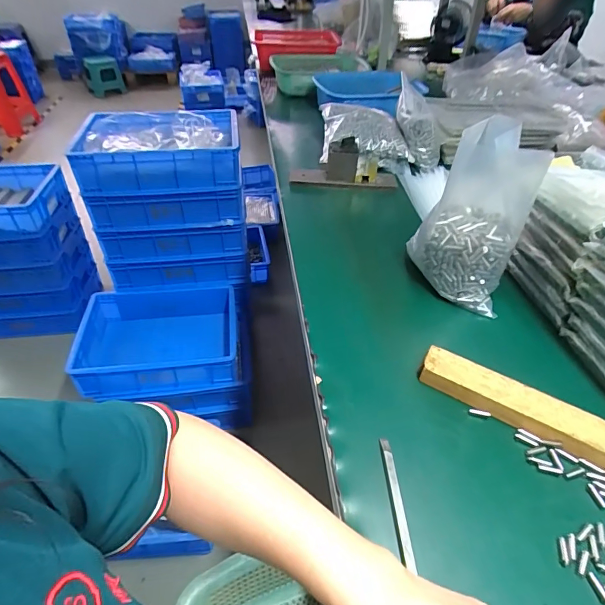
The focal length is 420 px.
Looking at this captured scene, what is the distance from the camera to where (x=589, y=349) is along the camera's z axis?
49.1cm

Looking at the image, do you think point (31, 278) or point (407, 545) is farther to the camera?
point (31, 278)

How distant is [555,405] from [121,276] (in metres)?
1.119

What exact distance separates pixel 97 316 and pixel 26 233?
13.69 inches

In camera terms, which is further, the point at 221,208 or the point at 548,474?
the point at 221,208

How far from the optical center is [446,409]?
444 millimetres

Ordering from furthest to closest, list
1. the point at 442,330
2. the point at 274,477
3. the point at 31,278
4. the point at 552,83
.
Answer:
1. the point at 31,278
2. the point at 552,83
3. the point at 442,330
4. the point at 274,477

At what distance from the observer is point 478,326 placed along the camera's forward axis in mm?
641

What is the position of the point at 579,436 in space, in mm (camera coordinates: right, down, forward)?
(263, 127, 399)

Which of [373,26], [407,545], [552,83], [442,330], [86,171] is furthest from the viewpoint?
[373,26]

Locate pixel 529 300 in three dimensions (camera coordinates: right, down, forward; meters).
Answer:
(0.329, -0.003, 0.610)

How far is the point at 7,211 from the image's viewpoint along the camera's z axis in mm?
1174

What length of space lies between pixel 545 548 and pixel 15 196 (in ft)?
5.543

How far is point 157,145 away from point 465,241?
0.896 meters

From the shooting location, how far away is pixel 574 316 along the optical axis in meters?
0.505

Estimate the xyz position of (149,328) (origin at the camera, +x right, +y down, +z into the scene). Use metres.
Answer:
(-0.474, 0.081, 1.306)

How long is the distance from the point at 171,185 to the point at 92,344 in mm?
474

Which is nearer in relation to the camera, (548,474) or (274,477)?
(274,477)

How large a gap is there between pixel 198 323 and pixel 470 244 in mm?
971

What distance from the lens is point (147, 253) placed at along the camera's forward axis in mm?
1180

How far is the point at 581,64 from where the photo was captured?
1270 mm

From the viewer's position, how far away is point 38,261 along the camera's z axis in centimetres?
131.7

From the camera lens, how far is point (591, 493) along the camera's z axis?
0.380m
